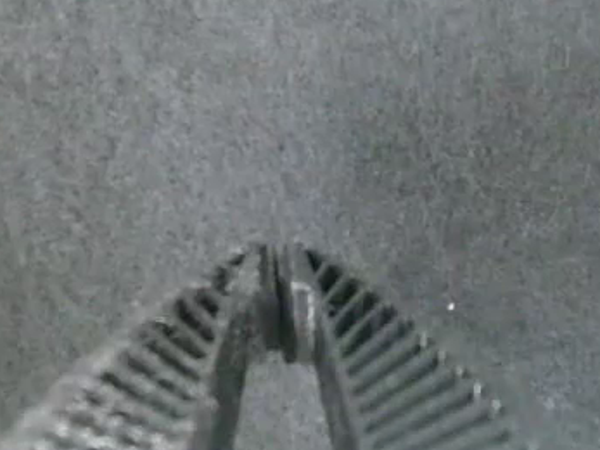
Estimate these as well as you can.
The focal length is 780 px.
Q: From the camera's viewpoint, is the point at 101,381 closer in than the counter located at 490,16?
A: Yes.
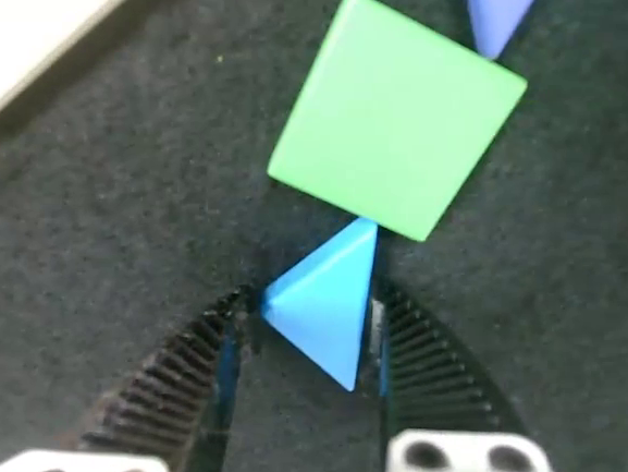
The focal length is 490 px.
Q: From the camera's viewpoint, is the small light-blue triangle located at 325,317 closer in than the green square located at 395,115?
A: No.
